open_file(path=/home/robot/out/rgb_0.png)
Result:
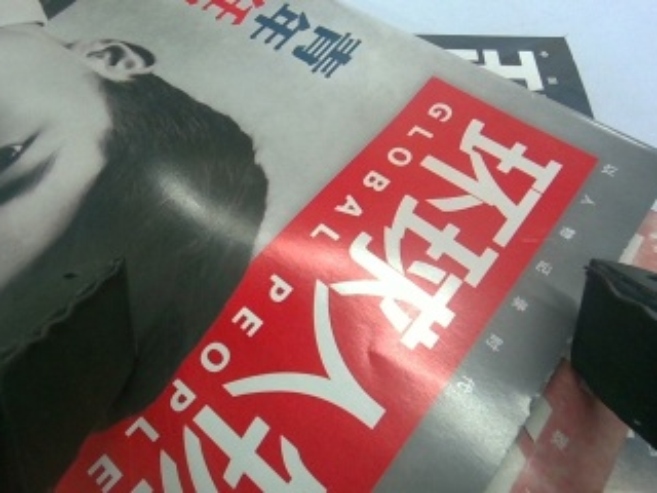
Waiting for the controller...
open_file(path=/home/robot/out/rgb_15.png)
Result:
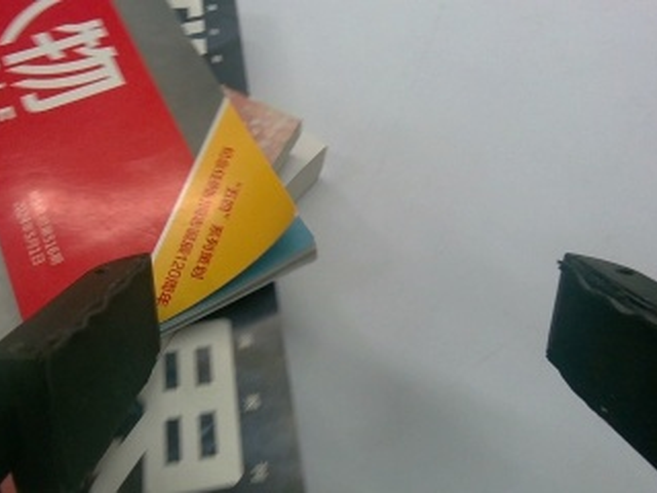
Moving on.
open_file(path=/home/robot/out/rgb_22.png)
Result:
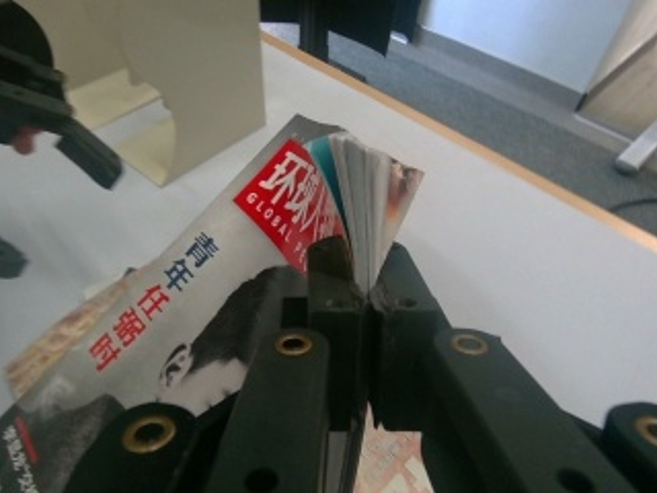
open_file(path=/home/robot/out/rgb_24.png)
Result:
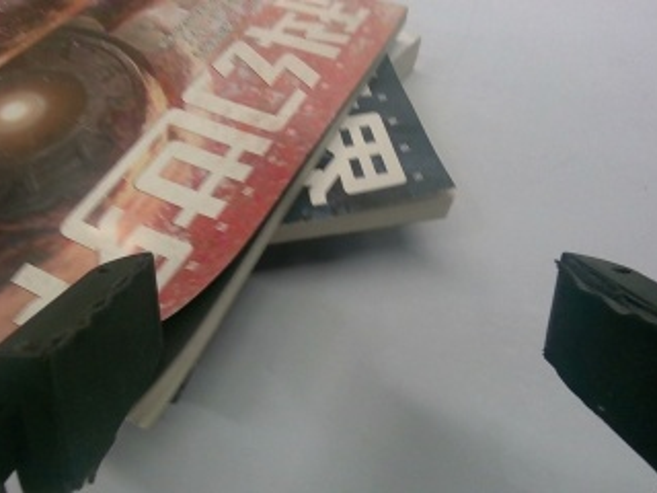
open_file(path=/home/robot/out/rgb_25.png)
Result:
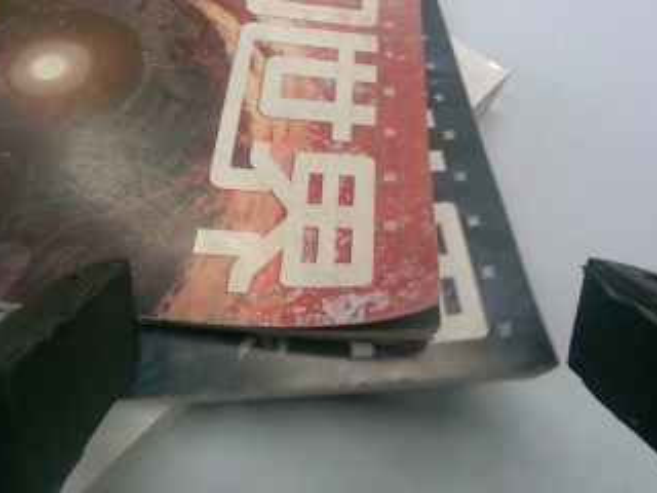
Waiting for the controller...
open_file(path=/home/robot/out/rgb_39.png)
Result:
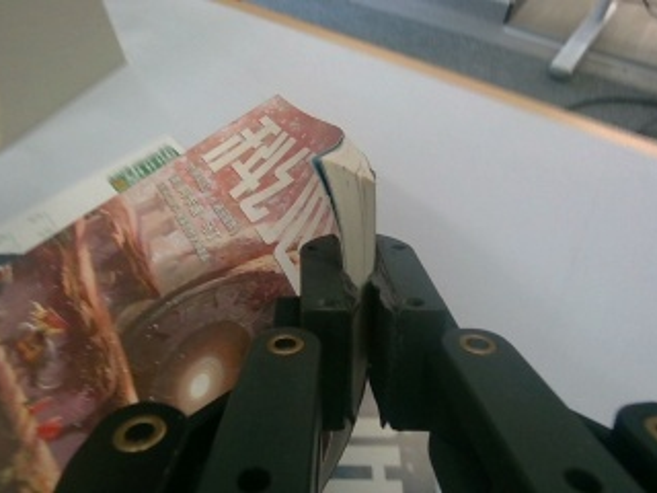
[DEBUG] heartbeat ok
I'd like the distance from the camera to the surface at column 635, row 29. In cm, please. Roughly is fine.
162
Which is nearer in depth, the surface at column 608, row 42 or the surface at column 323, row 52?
surface at column 323, row 52
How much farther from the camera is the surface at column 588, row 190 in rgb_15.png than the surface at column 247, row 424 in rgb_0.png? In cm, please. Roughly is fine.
10
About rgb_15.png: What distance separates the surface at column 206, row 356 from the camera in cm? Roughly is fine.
10
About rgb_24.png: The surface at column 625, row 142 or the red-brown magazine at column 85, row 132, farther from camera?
surface at column 625, row 142
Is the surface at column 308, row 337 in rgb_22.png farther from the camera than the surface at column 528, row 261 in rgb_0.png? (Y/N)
N.
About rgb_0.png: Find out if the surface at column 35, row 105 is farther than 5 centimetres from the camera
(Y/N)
Y.
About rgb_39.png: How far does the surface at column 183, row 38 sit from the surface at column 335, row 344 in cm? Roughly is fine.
42
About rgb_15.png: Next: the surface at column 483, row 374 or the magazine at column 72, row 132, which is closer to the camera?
magazine at column 72, row 132
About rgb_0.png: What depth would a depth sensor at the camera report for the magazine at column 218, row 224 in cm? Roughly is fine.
10
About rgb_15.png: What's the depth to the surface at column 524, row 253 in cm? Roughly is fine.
16
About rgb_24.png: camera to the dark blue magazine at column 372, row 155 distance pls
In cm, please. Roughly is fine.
15
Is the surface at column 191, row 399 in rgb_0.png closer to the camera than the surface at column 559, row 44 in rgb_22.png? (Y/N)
Y.
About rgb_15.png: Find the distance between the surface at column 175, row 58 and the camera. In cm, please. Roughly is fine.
13
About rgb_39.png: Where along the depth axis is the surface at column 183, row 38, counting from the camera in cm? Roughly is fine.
41
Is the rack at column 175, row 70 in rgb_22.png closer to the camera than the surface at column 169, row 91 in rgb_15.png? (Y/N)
N.
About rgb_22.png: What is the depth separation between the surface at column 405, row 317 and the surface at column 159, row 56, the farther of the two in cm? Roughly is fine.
25
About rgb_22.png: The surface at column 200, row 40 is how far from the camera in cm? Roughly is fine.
35
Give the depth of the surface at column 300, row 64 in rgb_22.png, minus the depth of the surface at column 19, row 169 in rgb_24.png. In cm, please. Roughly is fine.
43
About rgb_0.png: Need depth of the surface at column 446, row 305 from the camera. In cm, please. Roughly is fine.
10
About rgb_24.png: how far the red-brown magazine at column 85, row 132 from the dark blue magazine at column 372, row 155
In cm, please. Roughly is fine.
10
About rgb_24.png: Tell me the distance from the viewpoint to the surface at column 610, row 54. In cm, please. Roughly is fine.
23
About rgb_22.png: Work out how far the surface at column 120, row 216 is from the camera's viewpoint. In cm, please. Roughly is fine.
38
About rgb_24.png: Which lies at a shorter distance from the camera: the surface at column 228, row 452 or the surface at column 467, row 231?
surface at column 228, row 452
